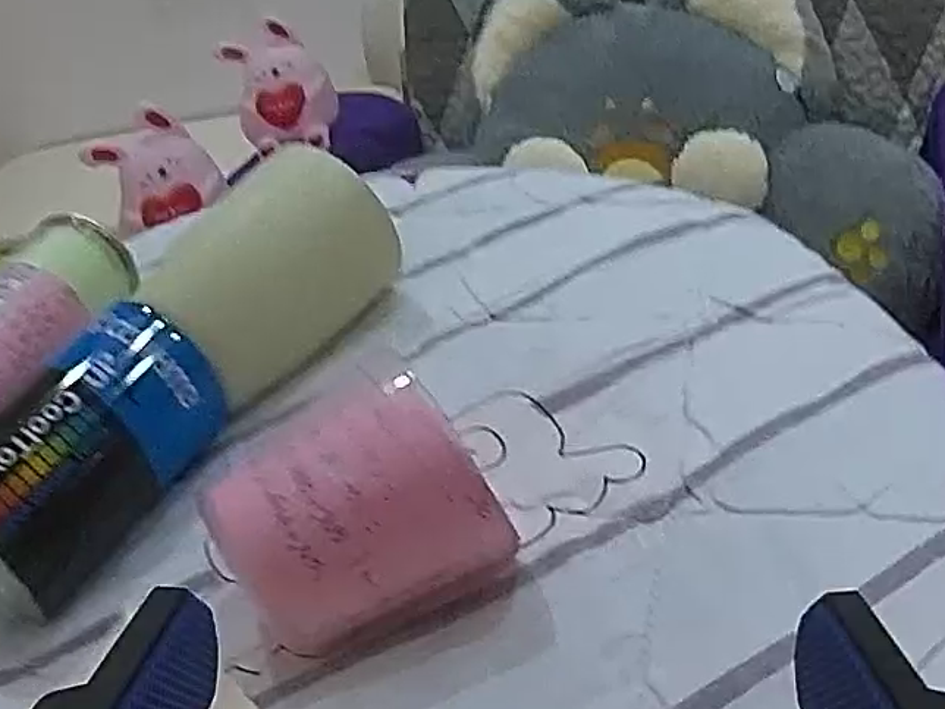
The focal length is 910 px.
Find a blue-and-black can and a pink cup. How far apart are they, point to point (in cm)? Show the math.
Blue-and-black can: pixel (49, 486), depth: about 26.4 cm
Pink cup: pixel (358, 513), depth: about 22.3 cm
Gap across the image: about 11.0 cm
Depth gap = 26.4 - 22.3 = 4.1 cm
Distance = sqrt(gap across the image^2 + depth gap^2) = sqrt(11.0^2 + 4.1^2) = 11.7 cm
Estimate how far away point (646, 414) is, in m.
0.30
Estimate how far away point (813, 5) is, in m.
0.87
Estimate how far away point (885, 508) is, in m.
0.24
